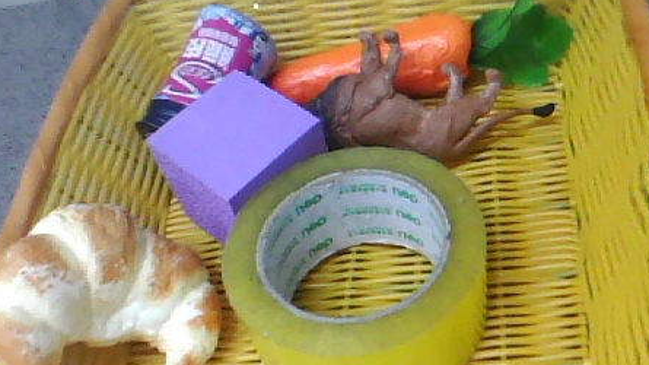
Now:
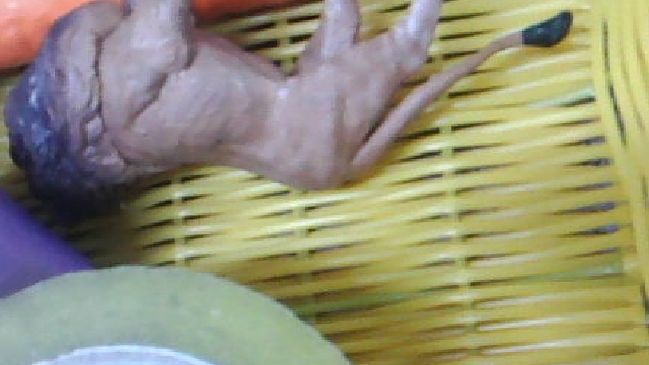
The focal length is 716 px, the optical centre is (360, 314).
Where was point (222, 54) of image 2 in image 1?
[405, 97]
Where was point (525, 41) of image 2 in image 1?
[533, 112]
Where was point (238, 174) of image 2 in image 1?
hidden
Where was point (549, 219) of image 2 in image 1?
[538, 186]
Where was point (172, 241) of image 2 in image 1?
hidden
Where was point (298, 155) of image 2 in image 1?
[430, 140]
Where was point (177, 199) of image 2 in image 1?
hidden
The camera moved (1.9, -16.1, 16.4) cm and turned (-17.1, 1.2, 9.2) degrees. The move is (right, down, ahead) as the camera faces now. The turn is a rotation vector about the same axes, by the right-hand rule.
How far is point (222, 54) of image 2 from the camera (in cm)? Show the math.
Same point in image 1: (405, 97)
Lens distortion: small
Without the rotation = (405, 97) rotated by (17.1, -1.2, -9.2) degrees = (336, -171)
Shift in y = -171 − 54 = -225 px
Pixels from centre = -171 − 314 = -485 px
Depth = (focal length × move down − pixels from centre × move ahead) / shift = (716 × (-16.1) − (-485) × 16.4) / (-225) = (-11527.6 − (-7954)) / (-225) = -3573.6 / (-225) = 15.9 cm
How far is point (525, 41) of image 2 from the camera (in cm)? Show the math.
Same point in image 1: (533, 112)
Lens distortion: small
Without the rotation = (533, 112) rotated by (17.1, -1.2, -9.2) degrees = (484, -175)
Shift in y = -175 − 41 = -216 px
Pixels from centre = -175 − 314 = -489 px
Depth = (focal length × move down − pixels from centre × move ahead) / shift = (716 × (-16.1) − (-489) × 16.4) / (-216) = (-11527.6 − (-8019.6)) / (-216) = -3508 / (-216) = 16.2 cm
